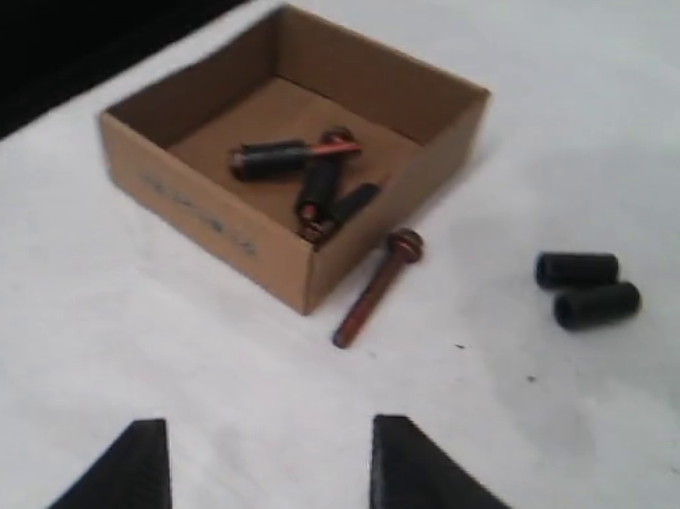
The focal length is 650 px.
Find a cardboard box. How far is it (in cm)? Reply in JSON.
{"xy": [234, 234], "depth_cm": 31.5}
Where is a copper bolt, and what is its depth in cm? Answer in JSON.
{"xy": [371, 292], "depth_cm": 31.8}
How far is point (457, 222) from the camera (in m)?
0.36
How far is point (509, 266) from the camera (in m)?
0.34
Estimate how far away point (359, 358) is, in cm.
30.4
